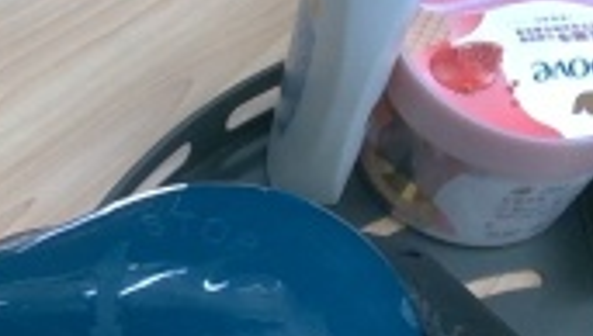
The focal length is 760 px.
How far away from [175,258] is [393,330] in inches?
0.93

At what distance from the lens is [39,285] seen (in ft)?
0.24

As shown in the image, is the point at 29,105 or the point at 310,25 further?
the point at 29,105

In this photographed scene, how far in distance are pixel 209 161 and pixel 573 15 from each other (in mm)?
146

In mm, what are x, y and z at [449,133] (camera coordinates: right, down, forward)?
(51, -11, 283)

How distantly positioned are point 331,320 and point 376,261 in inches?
0.43

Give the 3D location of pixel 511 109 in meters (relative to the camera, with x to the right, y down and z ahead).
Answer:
(0.070, -0.019, 0.281)

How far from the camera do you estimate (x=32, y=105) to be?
34.1cm

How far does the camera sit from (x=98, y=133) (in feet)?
1.11

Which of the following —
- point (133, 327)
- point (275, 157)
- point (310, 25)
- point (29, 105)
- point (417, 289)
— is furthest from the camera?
point (29, 105)

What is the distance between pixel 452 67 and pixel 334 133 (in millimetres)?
47

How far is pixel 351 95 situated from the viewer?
0.26m

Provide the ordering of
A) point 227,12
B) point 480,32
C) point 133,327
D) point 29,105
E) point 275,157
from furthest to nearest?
point 227,12 → point 29,105 → point 275,157 → point 480,32 → point 133,327

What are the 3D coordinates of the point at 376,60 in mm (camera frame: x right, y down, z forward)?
(23, -33, 253)

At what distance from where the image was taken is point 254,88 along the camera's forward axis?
1.048ft

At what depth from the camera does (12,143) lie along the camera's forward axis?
327mm

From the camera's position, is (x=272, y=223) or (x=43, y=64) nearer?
(x=272, y=223)

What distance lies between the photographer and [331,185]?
314mm

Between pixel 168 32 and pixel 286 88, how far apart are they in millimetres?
108

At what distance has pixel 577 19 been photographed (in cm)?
31.1

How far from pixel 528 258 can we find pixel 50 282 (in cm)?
28.5

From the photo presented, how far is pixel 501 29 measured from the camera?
0.994 feet

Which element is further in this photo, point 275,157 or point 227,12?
point 227,12
